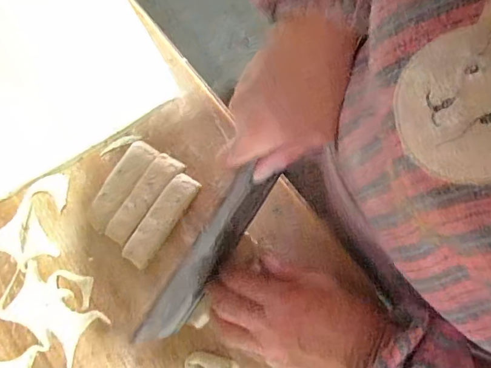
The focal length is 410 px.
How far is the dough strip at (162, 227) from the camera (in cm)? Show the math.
Edge pixels: (190, 177), (131, 262)
Actual span ≈ 9.5 cm
Apparent span = √((190 − 131)² + (262 − 177)²) = 103 px
Distance from the camera = focal length × actual span ÷ apparent span = 410 × 9.5 ÷ 103 = 37.8 cm
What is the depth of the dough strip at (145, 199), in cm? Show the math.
Edge pixels: (174, 158), (110, 238)
Actual span ≈ 9.5 cm
Apparent span = √((174 − 110)² + (238 − 158)²) = 102 px
Distance from the camera = focal length × actual span ÷ apparent span = 410 × 9.5 ÷ 102 = 38.2 cm
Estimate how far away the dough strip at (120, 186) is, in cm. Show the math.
Edge pixels: (148, 144), (91, 225)
Actual span ≈ 9.2 cm
Apparent span = √((148 − 91)² + (225 − 144)²) = 99 px
Distance from the camera = focal length × actual span ÷ apparent span = 410 × 9.2 ÷ 99 = 38.1 cm
